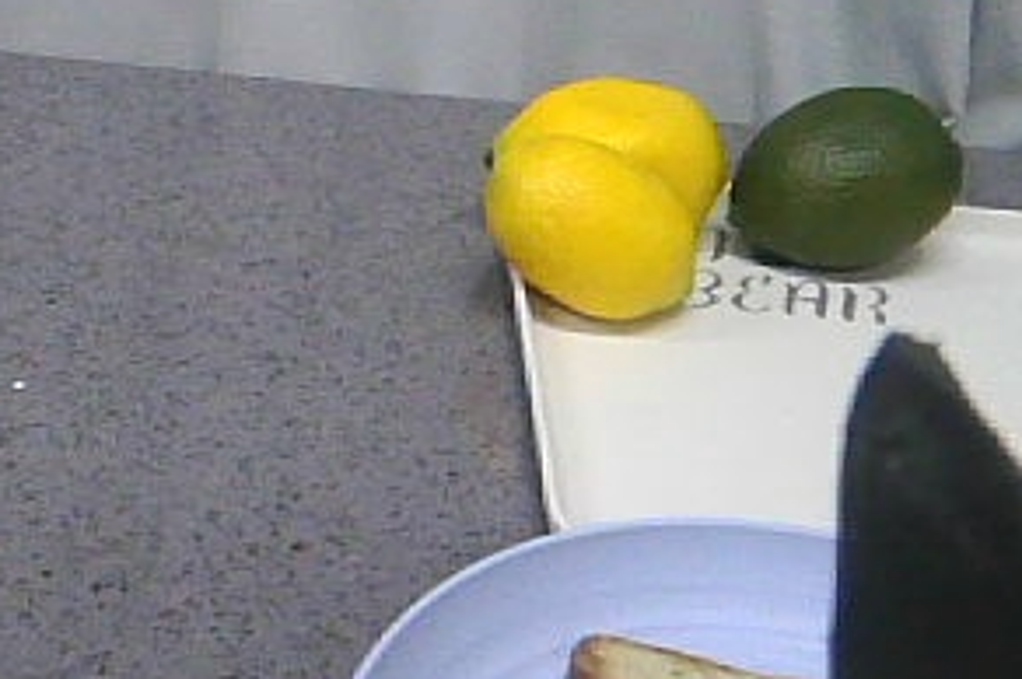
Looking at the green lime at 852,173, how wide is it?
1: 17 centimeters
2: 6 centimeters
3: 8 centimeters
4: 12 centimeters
3: 8 centimeters
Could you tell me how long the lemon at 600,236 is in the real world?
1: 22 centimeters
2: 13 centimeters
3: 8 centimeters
3: 8 centimeters
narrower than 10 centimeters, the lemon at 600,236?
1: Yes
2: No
1: Yes
